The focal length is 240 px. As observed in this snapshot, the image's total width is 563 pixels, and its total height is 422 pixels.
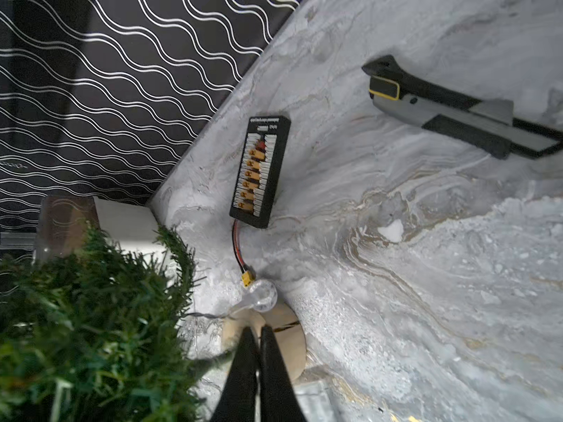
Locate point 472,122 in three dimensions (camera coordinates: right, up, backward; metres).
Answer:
(0.140, 0.061, -0.187)

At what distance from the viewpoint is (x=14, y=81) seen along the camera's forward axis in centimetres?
33.2

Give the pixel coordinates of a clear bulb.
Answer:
[262,296]

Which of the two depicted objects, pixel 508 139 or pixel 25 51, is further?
pixel 25 51

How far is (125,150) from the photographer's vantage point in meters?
0.512

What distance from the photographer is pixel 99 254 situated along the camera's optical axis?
0.544 ft

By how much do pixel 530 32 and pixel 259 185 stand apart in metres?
0.268

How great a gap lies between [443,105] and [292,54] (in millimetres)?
218

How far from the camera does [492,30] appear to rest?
196mm

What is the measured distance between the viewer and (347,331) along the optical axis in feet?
0.803

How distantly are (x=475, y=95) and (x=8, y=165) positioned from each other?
77.8cm

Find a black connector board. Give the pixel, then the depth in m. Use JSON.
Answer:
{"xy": [260, 172], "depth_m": 0.325}

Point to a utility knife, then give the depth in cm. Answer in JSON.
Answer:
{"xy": [464, 109], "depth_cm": 19.1}

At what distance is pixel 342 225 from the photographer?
0.260m

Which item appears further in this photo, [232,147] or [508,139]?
[232,147]

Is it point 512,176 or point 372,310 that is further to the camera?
point 372,310

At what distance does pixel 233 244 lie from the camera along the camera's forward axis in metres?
0.362

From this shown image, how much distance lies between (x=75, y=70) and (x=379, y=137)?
46.2cm

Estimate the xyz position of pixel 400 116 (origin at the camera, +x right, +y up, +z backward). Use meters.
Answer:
(0.105, 0.079, -0.220)

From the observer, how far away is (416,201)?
21.8cm
